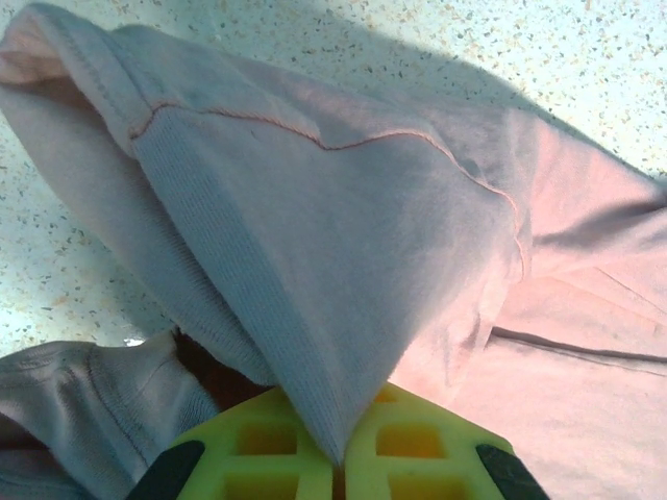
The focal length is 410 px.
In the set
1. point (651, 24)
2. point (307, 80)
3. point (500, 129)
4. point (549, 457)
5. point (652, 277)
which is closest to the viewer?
point (307, 80)

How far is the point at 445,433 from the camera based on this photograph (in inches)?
2.60

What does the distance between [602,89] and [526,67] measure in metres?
0.053

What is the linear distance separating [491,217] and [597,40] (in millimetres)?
133

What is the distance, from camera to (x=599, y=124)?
24.5 cm

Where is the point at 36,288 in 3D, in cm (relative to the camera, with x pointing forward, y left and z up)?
(19.9, 14.7, -1.9)

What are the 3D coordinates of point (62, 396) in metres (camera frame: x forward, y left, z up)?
(0.138, 0.093, -0.051)

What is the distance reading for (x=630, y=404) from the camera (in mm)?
292

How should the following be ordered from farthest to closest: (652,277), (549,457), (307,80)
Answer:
1. (549,457)
2. (652,277)
3. (307,80)

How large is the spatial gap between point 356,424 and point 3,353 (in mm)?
216

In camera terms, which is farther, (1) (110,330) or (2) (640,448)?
(2) (640,448)

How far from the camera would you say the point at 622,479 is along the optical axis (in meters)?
0.304

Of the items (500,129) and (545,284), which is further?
(545,284)

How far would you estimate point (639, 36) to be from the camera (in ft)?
0.788

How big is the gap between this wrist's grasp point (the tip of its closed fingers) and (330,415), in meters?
0.030

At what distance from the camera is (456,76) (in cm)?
22.3

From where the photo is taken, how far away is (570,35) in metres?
0.232

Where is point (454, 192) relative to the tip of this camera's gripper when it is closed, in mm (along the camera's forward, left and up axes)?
(95, -55, 61)

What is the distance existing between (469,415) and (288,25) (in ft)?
0.843

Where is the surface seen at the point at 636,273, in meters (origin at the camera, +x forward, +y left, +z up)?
(0.259, -0.196, -0.015)

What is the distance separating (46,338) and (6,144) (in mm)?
96

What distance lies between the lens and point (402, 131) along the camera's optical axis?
191 millimetres

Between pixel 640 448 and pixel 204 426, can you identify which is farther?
pixel 640 448

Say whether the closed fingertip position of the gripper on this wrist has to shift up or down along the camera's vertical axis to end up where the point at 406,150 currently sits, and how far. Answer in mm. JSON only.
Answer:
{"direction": "up", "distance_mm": 80}

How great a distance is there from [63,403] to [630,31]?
1.115 ft

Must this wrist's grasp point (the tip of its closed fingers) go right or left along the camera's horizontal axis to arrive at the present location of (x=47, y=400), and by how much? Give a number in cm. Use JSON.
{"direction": "left", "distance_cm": 9.9}

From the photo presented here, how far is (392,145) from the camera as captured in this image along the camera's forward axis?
0.607 feet
